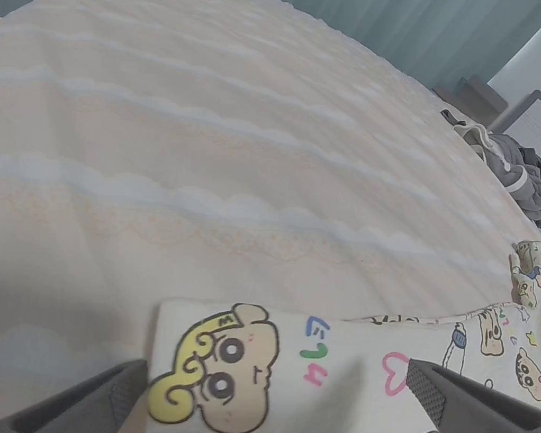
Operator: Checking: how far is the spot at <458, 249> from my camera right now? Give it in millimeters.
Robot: 224 millimeters.
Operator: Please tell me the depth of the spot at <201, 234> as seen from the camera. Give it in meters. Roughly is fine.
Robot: 0.12 meters.
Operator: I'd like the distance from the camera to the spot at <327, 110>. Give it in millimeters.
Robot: 269 millimeters.
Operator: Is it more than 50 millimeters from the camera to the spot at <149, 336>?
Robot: Yes.
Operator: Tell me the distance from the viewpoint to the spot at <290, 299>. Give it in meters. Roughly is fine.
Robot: 0.12 meters.
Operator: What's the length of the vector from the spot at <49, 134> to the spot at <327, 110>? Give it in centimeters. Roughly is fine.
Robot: 24 centimeters.
